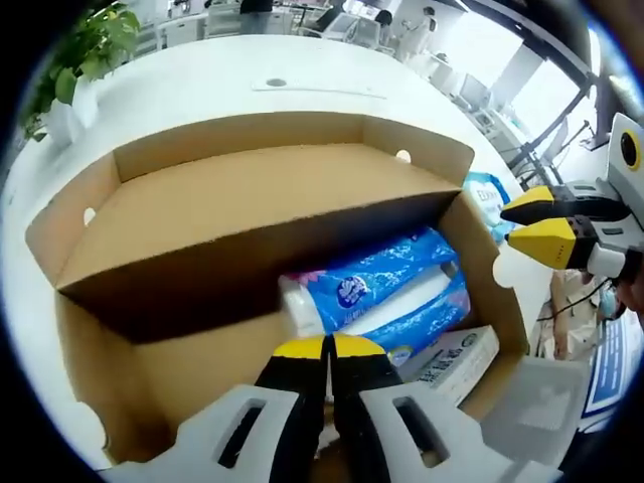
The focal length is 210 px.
Question: Quick one: depth of the point at (360, 368)?
Answer: 7.0 centimetres.

Question: Could you tell me how far apart the point at (488, 329) and the point at (360, 368) really are?
Answer: 13.1 centimetres.

Question: Is it the case that the point at (171, 150) is closer to the camera than the point at (496, 310)?
Answer: No.

